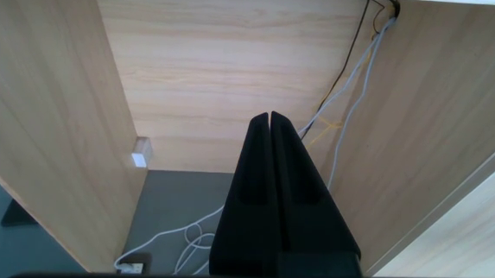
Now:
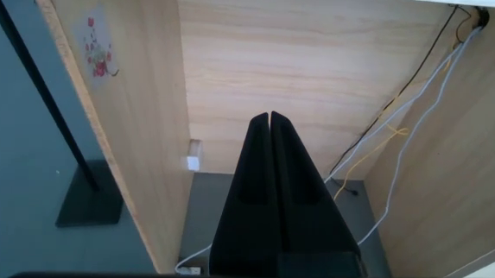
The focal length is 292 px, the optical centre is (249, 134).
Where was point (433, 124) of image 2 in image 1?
[363, 117]
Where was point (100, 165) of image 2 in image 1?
hidden
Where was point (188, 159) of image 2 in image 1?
[133, 156]
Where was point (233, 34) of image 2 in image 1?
[157, 30]
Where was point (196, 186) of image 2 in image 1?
[149, 183]
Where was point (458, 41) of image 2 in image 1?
[375, 33]
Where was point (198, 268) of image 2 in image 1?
[140, 264]
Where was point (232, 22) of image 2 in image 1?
[154, 19]
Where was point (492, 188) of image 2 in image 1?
[400, 177]
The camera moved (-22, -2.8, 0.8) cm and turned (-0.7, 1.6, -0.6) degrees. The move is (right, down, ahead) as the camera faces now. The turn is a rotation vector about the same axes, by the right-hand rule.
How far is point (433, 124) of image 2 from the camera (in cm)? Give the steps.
Match in image 1: (363, 117)
Lens distortion: small
Corrected for the turn = (363, 117) rotated by (0.7, -1.6, 0.6) degrees = (354, 115)
Disparity in x = 354 − 433 = -79 px
Pixels from centre = 354 − 249 = 105 px
Depth = (focal length × move right − pixels from centre × move ahead) ÷ disparity = (292 × (-22) − 105 × 0.8) ÷ (-79) = (-6424 − 84) ÷ (-79) = -6508 ÷ (-79) = 82.4 cm
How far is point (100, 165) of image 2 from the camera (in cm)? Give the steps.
Match in image 1: hidden, so can't triangulate
Estimated depth ≈ 108.4 cm
